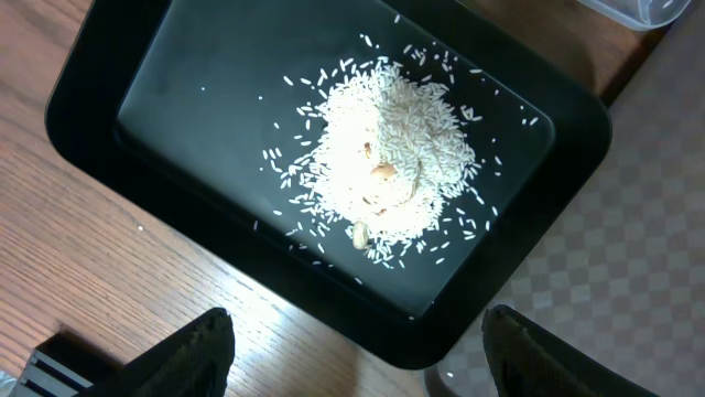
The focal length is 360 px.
Prompt: what is distance of point [98, 362] to the camera
(in cm)
Response: about 27.4 centimetres

Prompt: Quick one: depth of point [144, 301]? (in cm)
Response: about 26.4 centimetres

Prompt: Is the distance from the camera to point [681, 374] greater than the distance to point [458, 46]? True or false?
Response: true

Prompt: At what distance from the camera does point [137, 66] appear? (in cm)
Response: about 22.8 centimetres

